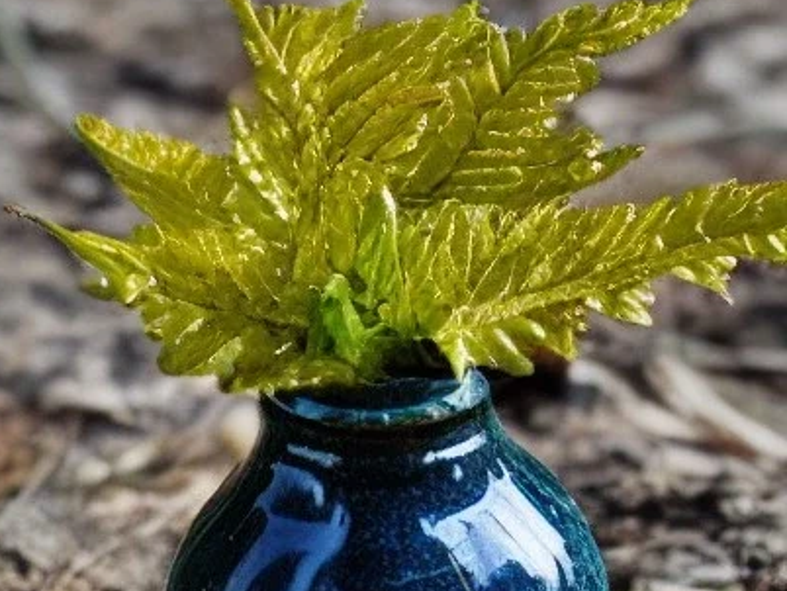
1. Work out how far pixel column 343, row 570 is from the camera's viewpoint. Measure in cm.
47.4
2. The green leaf @ column 161, row 173 is how far from the camera (cm)?
47.0
3. For this image, is the camera closer to pixel column 707, row 511 or not, when compared with pixel column 525, row 572? Answer yes or no.
No.
